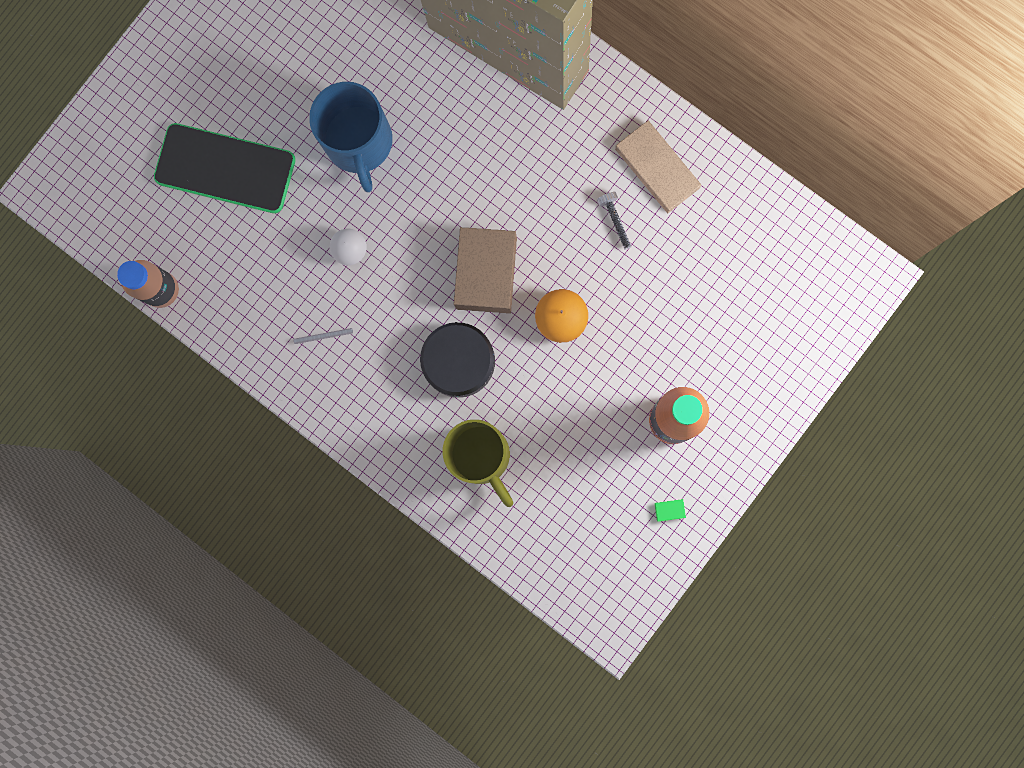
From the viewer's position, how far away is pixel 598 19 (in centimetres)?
175.1

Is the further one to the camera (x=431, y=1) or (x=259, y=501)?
(x=259, y=501)

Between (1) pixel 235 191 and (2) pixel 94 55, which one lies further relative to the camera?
(2) pixel 94 55

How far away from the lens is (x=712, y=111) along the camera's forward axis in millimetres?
1769

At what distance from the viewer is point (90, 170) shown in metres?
1.555

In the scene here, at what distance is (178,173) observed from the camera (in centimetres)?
154.2

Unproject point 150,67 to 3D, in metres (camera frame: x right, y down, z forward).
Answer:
(-0.436, -0.382, 1.563)

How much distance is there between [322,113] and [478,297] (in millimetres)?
281

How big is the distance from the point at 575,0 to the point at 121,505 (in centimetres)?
138.5

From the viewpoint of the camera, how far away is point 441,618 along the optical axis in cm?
236.6

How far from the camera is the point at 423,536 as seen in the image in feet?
7.810

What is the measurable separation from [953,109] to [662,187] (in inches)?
13.53

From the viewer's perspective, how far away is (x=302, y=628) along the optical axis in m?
2.367

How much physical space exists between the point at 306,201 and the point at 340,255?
95 millimetres

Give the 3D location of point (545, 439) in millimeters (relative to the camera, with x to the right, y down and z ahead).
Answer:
(39, 64, 1505)

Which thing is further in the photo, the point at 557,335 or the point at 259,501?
the point at 259,501

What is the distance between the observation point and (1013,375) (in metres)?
2.363

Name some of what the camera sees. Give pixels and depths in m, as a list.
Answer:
- ball [348,246]: 1.491 m
- box [658,166]: 1.507 m
